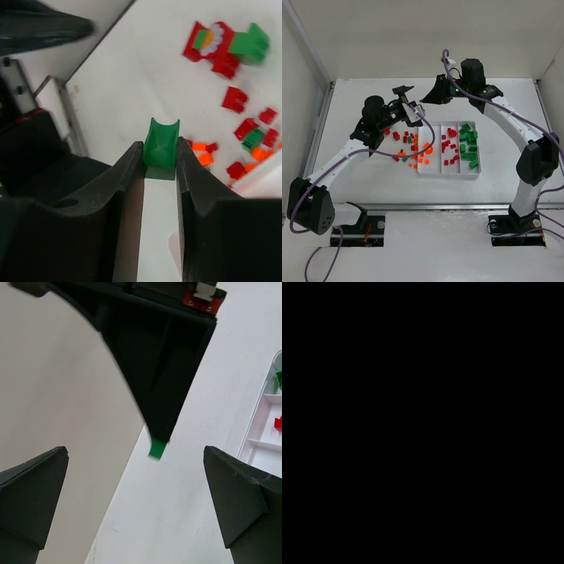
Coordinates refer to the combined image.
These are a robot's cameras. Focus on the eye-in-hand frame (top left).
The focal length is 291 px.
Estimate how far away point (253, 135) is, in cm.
39.0
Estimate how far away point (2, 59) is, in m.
0.180
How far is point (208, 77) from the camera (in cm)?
47.7
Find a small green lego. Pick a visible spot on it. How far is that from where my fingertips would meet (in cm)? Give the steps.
Where the fingertips would meet: at (161, 146), depth ~ 14.9 cm
Small green lego: at (160, 139), depth ~ 13.3 cm
Ahead = object depth - fingertip depth = 13.3 - 14.9 = -1.6 cm
Right of the fingertips ~ 0.0 cm
Down from the fingertips ~ -0.5 cm
Straight-line distance = sqrt(ahead**2 + right**2 + down**2) = sqrt((-1.6)**2 + 0.0**2 + (-0.5)**2) = 1.7 cm
